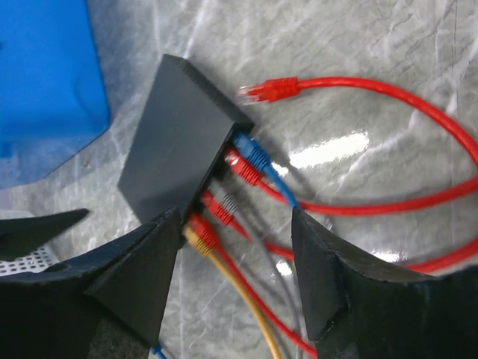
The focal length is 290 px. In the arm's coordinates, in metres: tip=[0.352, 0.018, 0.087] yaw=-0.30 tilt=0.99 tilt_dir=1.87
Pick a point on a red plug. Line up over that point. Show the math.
Red plug: pixel (272, 90)
Going straight down, the gripper lands at: (307, 195)
Error right in the image ≈ -0.016 m
Error up in the image ≈ 0.071 m
Image right, in the arm's axes = (cos(yaw), sin(yaw)) = (cos(-0.30), sin(-0.30)) = (0.955, -0.296)
Image up, in the arm's axes = (-sin(yaw), cos(yaw)) = (0.296, 0.955)
Move = error right × image right + error up × image up = -0.016 × (0.955, -0.296) + 0.071 × (0.296, 0.955) = (0.006, 0.073) m
New position = tip + move = (0.352, 0.018) + (0.006, 0.073) = (0.358, 0.091) m
Length of the move = √(0.006² + 0.073²) = 0.073 m
Lined up already (within 0.02 m)? 0.073 ≥ 0.02, so no
